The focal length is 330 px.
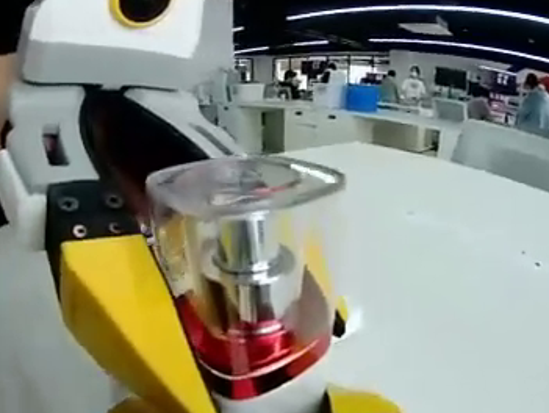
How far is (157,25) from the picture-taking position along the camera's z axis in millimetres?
116

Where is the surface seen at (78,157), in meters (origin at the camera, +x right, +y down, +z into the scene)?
(-0.064, -0.018, 0.095)

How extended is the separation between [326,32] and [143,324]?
635.2 centimetres

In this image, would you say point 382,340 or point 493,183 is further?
point 493,183

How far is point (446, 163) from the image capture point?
0.913 meters

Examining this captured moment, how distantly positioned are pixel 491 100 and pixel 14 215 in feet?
16.640

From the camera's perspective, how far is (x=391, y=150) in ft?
3.447

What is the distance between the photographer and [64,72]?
0.344 feet

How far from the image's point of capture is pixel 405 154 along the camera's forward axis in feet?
3.300

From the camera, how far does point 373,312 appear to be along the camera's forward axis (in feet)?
0.908

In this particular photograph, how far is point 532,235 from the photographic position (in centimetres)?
43.5

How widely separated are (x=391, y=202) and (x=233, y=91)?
360.3 centimetres

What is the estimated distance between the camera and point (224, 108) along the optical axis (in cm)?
384.2

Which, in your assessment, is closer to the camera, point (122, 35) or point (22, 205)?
point (22, 205)

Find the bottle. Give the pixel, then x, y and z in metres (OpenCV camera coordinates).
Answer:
[246, 293], at (-0.006, 0.019, 0.071)

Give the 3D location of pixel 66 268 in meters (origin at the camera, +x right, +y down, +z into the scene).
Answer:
(-0.049, 0.013, 0.065)

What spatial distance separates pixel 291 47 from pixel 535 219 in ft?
19.329

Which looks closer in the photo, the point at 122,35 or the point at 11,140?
the point at 11,140
